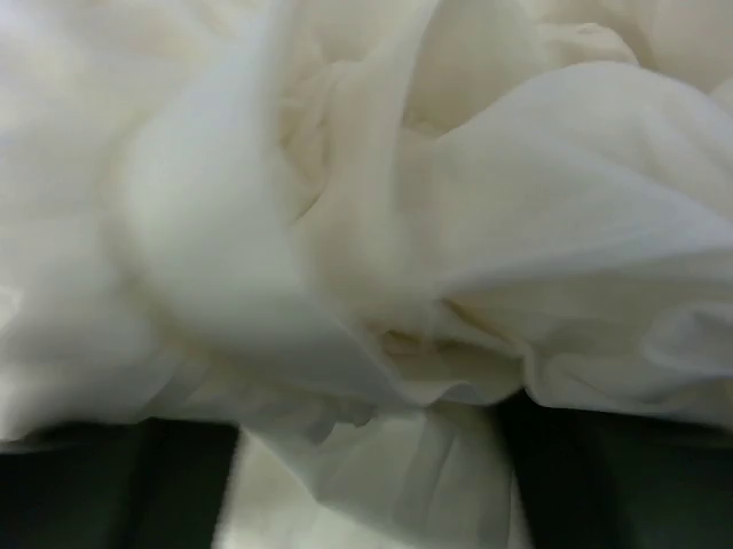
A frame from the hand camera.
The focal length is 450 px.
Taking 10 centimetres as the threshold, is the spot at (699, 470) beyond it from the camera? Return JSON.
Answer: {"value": false}
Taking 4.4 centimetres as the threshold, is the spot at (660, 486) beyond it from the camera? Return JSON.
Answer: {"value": true}
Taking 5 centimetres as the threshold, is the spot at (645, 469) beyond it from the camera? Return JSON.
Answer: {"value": true}
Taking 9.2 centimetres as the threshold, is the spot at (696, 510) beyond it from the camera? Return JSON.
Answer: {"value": false}
